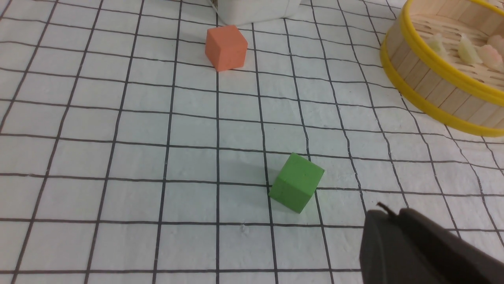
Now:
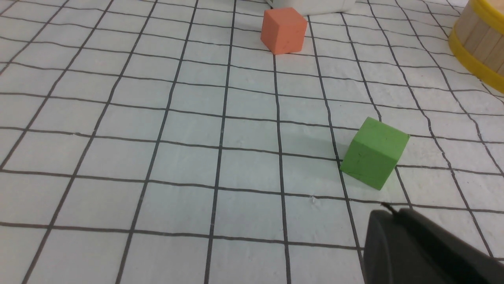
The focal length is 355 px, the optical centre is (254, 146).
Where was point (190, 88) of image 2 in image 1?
[136, 117]
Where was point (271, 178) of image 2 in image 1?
[208, 209]
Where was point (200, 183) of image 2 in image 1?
[145, 220]
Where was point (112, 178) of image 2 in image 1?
[66, 219]
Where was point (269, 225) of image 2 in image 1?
[204, 255]
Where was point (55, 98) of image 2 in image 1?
[6, 135]
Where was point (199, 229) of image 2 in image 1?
[145, 265]
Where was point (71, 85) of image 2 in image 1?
[20, 119]
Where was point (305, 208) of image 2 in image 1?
[236, 236]
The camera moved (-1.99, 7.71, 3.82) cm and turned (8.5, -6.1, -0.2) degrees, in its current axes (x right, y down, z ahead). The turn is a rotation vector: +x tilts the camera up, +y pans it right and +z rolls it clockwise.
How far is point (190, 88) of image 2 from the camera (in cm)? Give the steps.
Same point in image 1: (136, 117)
Lens distortion: small
Without the rotation = (136, 117) rotated by (-8.5, 6.1, 0.2) degrees = (177, 170)
Shift in y = 170 - 88 = 82 px
Pixels from centre = 170 - 146 = 24 px
Depth = (focal length * move down - pixels from centre * move ahead) / shift = (355 * 7.71 - 24 * 3.82) / 82 = (2737.05 - 91.68) / 82 = 2645.37 / 82 = 32.3 cm
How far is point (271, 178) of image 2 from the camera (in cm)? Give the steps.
Same point in image 1: (208, 209)
Lens distortion: small
Without the rotation = (208, 209) rotated by (-8.5, 6.1, 0.2) degrees = (245, 264)
Shift in y = 264 - 178 = 86 px
Pixels from centre = 264 - 146 = 118 px
Depth = (focal length * move down - pixels from centre * move ahead) / shift = (355 * 7.71 - 118 * 3.82) / 86 = (2737.05 - 450.76) / 86 = 2286.29 / 86 = 26.6 cm
